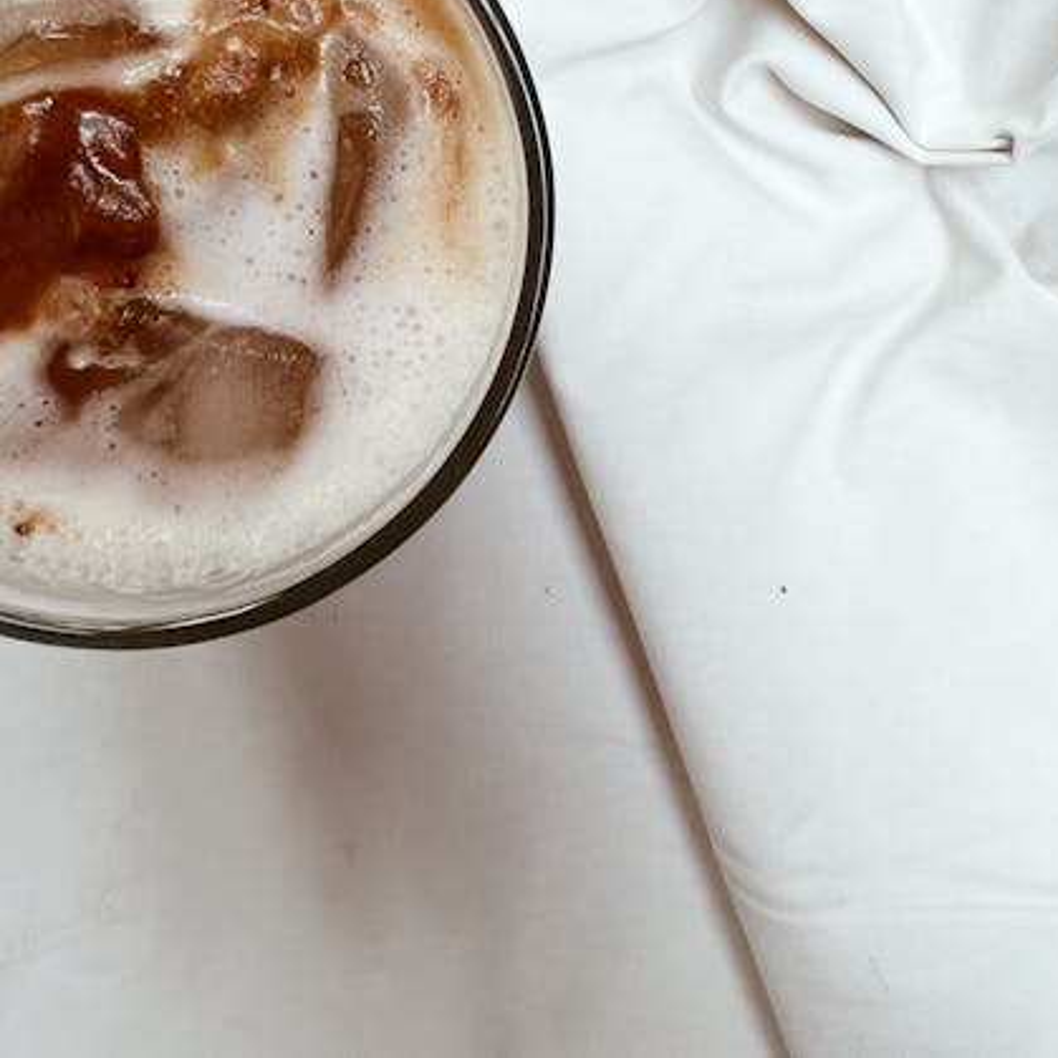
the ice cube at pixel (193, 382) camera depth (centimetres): 30.3
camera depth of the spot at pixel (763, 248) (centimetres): 34.8
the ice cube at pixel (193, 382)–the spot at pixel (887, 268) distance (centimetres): 8.7
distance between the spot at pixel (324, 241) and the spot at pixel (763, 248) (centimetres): 6.2
